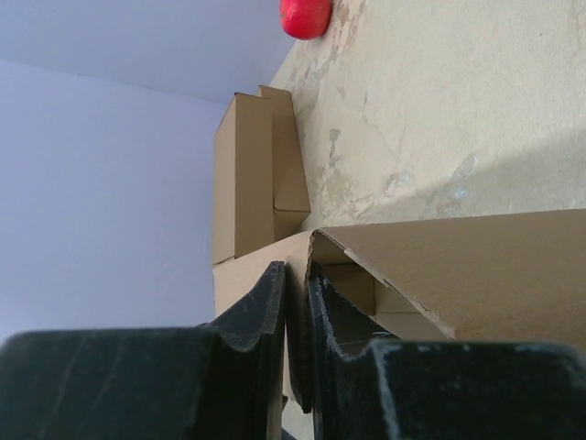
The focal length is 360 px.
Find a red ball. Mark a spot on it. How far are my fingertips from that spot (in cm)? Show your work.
Where the fingertips would meet: pixel (296, 269), depth ≈ 14.9 cm
Red ball: pixel (304, 17), depth ≈ 52.4 cm
Ahead = object depth - fingertip depth = 52.4 - 14.9 = 37.5 cm
Right of the fingertips ≈ 0.7 cm
Down from the fingertips ≈ -32.2 cm
Distance = √(ahead² + right² + down²) = √(37.5² + 0.7² + (-32.2)²) = 49.4 cm
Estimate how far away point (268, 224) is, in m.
0.541
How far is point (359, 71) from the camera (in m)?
0.463
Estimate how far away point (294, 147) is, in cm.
61.9
